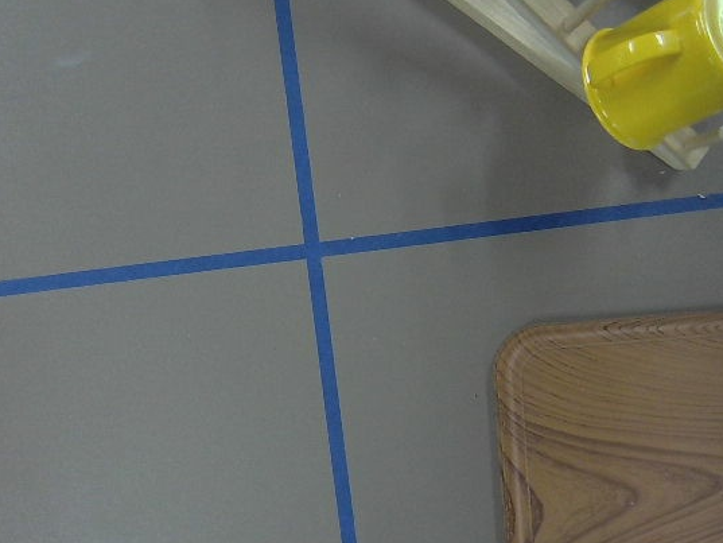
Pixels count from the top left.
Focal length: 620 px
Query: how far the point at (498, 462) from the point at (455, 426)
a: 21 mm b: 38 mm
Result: b
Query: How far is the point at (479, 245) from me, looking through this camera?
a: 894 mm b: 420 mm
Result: b
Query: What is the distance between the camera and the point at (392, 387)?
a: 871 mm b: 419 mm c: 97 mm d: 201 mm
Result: b
